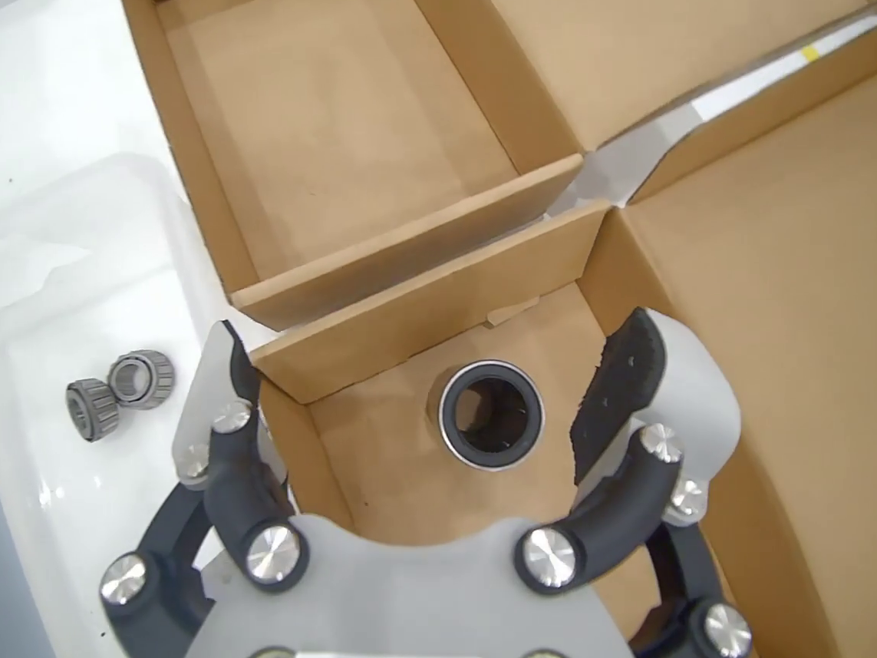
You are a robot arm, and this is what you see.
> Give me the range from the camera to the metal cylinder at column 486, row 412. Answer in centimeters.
Relative to the camera, the metal cylinder at column 486, row 412 sits at a depth of 22.6 cm.
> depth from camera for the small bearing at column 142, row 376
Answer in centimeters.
The camera sees the small bearing at column 142, row 376 at a depth of 22.3 cm.
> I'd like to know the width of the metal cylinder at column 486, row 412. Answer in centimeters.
The metal cylinder at column 486, row 412 has a width of 5.2 cm.
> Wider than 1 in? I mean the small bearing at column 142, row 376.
yes
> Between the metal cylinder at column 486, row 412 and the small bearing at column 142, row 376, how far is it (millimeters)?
The estimated distance from the metal cylinder at column 486, row 412 to the small bearing at column 142, row 376 is 216 mm.
